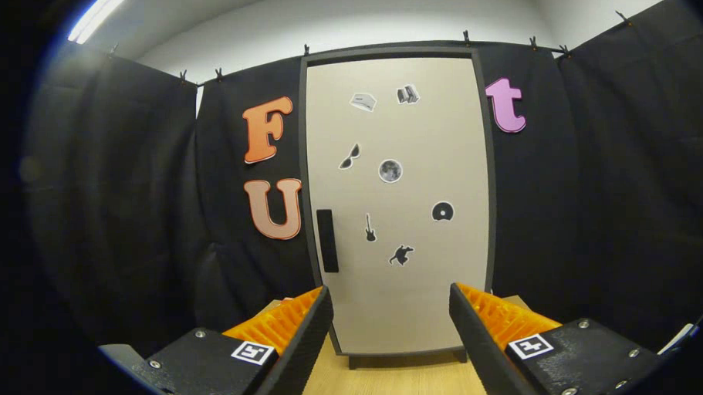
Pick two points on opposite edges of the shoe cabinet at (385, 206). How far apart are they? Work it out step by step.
Real size ≈ 33.4 cm
Edges: (312, 211), (489, 199)
Apparent size = √((489 - 312)² + (211 - 199)²) = 177 px
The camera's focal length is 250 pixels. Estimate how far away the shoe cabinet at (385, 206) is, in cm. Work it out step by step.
Distance from the camera = focal length × real size / apparent size = 250 × 33.4 / 177 = 47.2 cm
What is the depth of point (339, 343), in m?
0.488
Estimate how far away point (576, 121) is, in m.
0.886
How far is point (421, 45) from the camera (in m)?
0.917
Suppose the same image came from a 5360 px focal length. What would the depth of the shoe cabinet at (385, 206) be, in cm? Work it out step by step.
Distance from the camera = focal length × real size / apparent size = 5360 × 33.4 / 177 = 1011.4 cm
